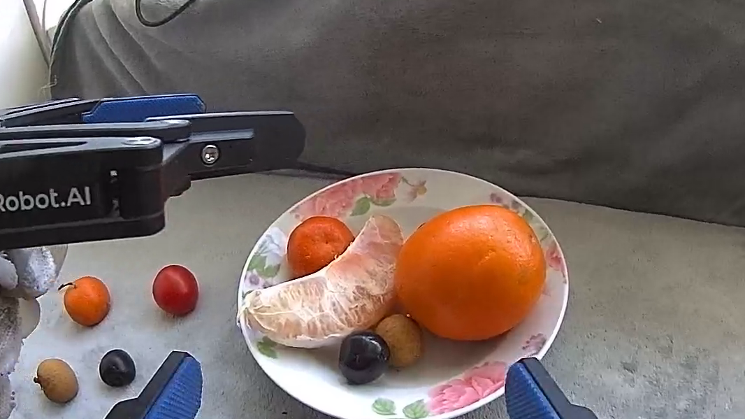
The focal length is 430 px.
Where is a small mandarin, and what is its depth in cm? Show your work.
Pixel: (320, 243)
Endpoints: (288, 264), (342, 222)
Apparent span = √((342 − 288)² + (264 − 222)²) = 68 px
Physical span ≈ 3.9 cm
Distance from the camera = focal length × physical span / apparent span = 430 × 3.9 / 68 = 24.7 cm
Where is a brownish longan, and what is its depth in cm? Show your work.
Pixel: (400, 340)
Endpoints: (390, 314), (413, 364)
Apparent span = √((413 − 390)² + (364 − 314)²) = 55 px
Physical span ≈ 2.7 cm
Distance from the camera = focal length × physical span / apparent span = 430 × 2.7 / 55 = 21.1 cm
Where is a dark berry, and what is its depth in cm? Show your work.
Pixel: (362, 357)
Endpoints: (363, 331), (363, 385)
Apparent span = 385 − 331 = 54 px
Physical span ≈ 2.5 cm
Distance from the camera = focal length × physical span / apparent span = 430 × 2.5 / 54 = 19.9 cm
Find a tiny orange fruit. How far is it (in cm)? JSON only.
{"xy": [86, 300], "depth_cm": 26.2}
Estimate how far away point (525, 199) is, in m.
0.301
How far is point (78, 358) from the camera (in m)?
0.248
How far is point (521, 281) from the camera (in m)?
0.173
